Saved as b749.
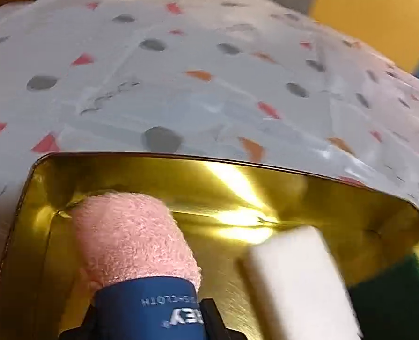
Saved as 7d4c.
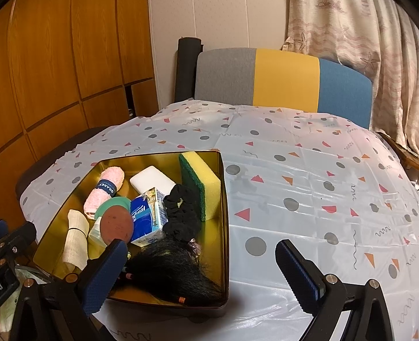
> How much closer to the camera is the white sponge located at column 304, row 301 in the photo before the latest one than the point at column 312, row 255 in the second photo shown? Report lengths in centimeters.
6.3 centimetres
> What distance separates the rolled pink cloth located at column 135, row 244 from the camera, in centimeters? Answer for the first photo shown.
10.4 centimetres
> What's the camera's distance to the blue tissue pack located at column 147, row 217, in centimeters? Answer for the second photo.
21.7 centimetres
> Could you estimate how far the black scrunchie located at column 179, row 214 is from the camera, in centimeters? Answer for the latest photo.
22.0 centimetres
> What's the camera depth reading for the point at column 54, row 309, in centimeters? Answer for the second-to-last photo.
12.3 centimetres
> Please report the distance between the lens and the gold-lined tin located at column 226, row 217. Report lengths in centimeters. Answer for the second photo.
20.2 centimetres
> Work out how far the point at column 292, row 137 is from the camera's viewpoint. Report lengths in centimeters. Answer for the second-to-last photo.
26.6 centimetres
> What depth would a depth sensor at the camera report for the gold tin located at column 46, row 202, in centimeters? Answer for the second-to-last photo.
14.5 centimetres
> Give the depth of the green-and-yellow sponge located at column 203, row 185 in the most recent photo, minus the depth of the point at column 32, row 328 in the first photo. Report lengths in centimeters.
11.7 centimetres
